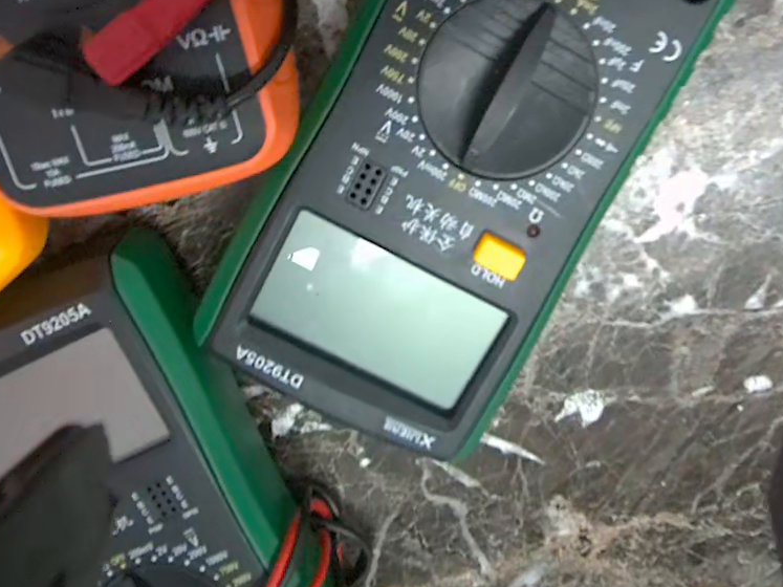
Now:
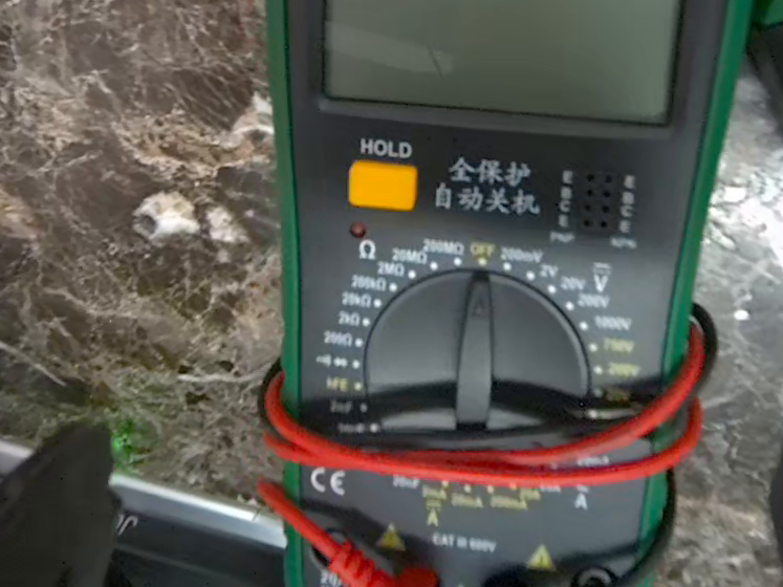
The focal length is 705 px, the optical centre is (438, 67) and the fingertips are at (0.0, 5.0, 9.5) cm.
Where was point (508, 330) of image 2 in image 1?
out of view
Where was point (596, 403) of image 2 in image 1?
out of view
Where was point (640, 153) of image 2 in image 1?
[165, 460]
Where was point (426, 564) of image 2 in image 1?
out of view
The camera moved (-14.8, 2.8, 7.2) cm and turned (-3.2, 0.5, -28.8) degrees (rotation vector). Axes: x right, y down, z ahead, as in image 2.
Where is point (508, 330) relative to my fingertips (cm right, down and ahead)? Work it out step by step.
In image 1: out of view, so can't triangulate
Depth ~ 13.5 cm
Right of the camera ~ 1.3 cm
Down from the camera ~ 4.7 cm
From the fingertips = (right, down, depth) - fingertips = (1.3, 4.7, 13.5) - (0.0, 5.0, 9.5) = (1.3, -0.3, 4.0) cm
Between the fingers? no
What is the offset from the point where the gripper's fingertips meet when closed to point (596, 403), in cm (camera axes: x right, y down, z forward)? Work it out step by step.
In image 1: out of view, so can't triangulate
Depth ~ 13.6 cm
Right of the camera ~ 3.1 cm
Down from the camera ~ 6.1 cm
From the fingertips = (right, down, depth) - fingertips = (3.1, 6.1, 13.6) - (0.0, 5.0, 9.5) = (3.1, 1.1, 4.1) cm
Between the fingers? no
